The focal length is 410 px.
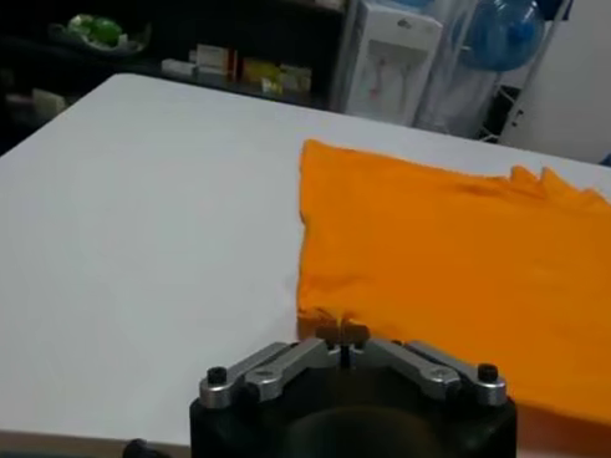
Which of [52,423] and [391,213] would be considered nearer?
[52,423]

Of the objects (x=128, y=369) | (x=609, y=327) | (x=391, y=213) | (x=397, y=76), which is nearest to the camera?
(x=128, y=369)

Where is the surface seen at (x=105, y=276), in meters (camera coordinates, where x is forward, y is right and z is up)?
(0.332, -0.160, -0.038)

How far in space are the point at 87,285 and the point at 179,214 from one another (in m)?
0.119

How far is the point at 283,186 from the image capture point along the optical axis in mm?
498

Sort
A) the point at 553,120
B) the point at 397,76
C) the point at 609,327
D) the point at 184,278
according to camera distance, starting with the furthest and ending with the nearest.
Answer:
the point at 553,120 → the point at 397,76 → the point at 609,327 → the point at 184,278

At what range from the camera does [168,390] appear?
0.860 feet

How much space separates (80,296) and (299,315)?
166 mm

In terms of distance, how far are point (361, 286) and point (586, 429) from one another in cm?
19.8

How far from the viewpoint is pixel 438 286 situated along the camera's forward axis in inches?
15.35

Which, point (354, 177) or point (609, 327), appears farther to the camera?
point (354, 177)

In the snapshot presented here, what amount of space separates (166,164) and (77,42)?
1569mm

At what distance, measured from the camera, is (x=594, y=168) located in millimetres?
770

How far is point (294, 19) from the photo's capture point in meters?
1.837

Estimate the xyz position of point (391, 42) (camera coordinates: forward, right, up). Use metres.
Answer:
(1.541, 0.324, 0.698)

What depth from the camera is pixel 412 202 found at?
520 millimetres

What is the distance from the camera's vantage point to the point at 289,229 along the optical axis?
1.406 feet

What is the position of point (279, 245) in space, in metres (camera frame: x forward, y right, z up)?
(0.402, -0.025, -0.016)

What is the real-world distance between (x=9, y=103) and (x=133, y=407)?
7.033ft

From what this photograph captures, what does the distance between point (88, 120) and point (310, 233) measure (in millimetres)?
349

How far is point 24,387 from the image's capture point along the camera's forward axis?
0.812 feet

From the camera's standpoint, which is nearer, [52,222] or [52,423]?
[52,423]

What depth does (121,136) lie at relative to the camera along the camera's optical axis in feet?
1.729
